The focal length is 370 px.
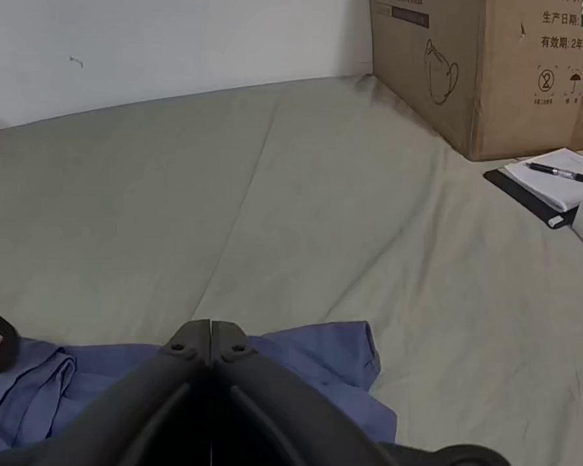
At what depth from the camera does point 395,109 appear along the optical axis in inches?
32.34

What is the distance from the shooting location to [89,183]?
2.036ft

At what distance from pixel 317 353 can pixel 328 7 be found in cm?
99.1

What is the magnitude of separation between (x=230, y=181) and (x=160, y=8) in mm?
681

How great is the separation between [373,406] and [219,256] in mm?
258

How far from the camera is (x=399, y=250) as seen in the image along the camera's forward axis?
1.464 ft

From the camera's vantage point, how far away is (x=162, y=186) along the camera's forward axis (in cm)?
59.5

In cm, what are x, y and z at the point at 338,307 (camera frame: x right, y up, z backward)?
(4.9, -7.6, -38.4)

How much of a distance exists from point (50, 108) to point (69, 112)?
0.229 ft

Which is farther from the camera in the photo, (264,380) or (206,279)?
(206,279)

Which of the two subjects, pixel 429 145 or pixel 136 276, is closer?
pixel 136 276

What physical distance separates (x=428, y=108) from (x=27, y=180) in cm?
87.8

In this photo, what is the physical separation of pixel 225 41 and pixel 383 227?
799mm

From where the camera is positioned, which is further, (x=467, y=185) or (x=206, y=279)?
(x=467, y=185)

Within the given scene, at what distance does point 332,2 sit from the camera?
949 mm

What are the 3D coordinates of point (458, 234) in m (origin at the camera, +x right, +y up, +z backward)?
(0.217, -0.008, -0.464)

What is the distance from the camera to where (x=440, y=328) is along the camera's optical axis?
0.358 metres

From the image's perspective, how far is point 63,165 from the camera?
69.0 cm

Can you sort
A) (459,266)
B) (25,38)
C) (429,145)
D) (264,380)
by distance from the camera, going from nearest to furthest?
(264,380) → (459,266) → (429,145) → (25,38)

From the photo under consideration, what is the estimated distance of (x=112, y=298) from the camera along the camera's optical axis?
396 mm

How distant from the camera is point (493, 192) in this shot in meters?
0.534

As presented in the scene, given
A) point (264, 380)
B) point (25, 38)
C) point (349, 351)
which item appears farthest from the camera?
point (25, 38)

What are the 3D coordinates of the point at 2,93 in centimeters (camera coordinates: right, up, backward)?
(-97.5, 45.6, -94.2)
